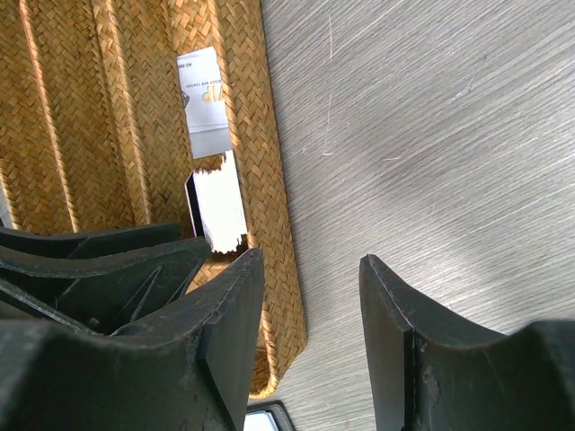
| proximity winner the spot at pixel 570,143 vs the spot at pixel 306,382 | the spot at pixel 570,143 |
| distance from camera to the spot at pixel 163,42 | 31.4 cm |
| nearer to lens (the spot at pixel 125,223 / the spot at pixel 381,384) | the spot at pixel 381,384 |
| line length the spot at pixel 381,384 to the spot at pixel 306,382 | 26.7 cm |
